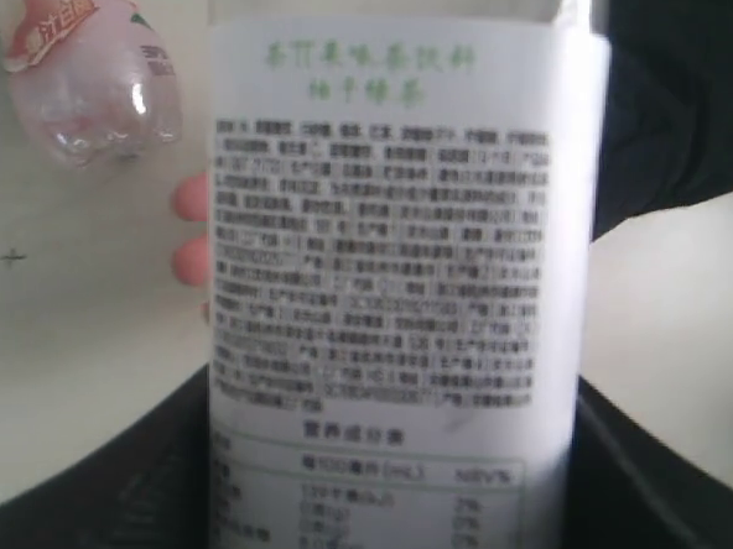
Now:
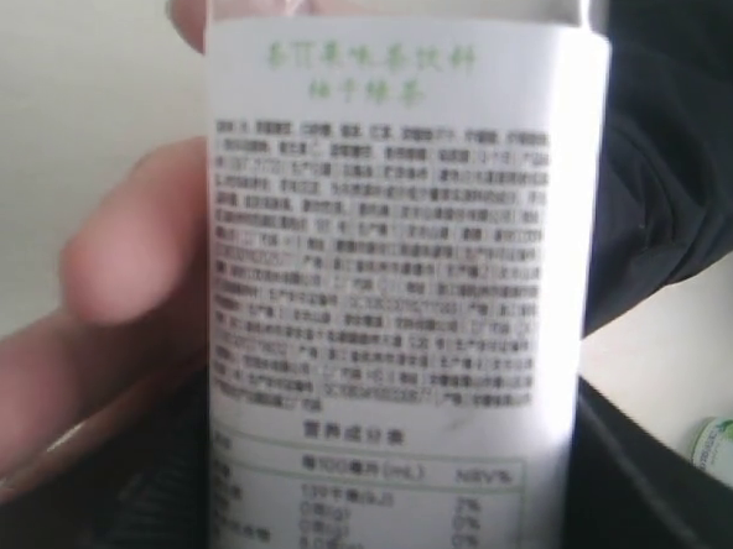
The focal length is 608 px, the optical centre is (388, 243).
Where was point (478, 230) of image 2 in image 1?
moved
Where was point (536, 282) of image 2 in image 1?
moved
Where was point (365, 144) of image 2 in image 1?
moved
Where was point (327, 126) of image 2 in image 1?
moved
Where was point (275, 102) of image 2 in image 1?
moved
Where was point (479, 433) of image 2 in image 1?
moved
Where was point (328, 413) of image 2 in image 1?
moved
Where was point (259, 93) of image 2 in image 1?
moved
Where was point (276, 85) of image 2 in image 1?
moved
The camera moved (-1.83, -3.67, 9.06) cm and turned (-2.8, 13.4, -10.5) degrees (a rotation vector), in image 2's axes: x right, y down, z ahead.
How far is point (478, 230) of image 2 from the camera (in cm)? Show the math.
In image 1: it moved, so can't triangulate
Estimated depth ≈ 8.0 cm
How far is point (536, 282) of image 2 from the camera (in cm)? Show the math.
In image 1: it moved, so can't triangulate
Estimated depth ≈ 8.2 cm
